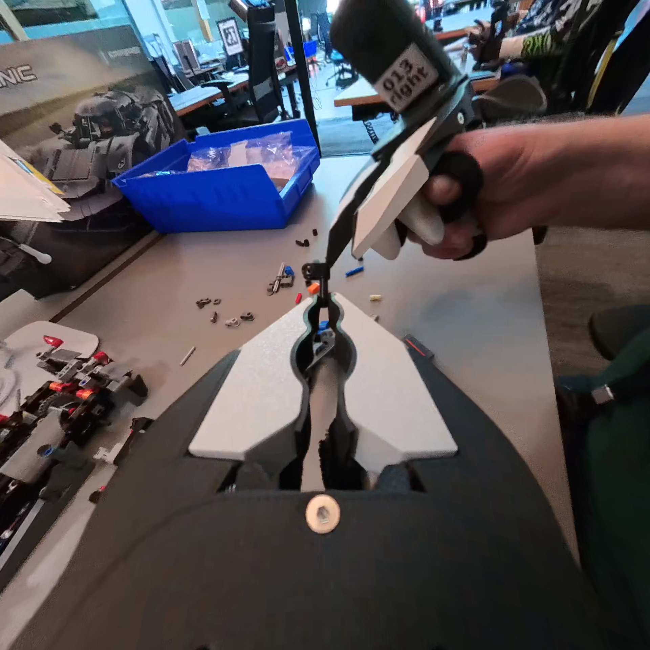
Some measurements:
Query: i need the depth for the spot at column 565, row 635
I need it in meters.
Result: about 0.037m
Query: camera to the grey table at column 439, row 316 longer than camera to the spot at column 517, row 70?
Result: no
Query: Give me the range from the camera to the spot at column 499, row 592. I need it in meters.
Result: about 0.041m
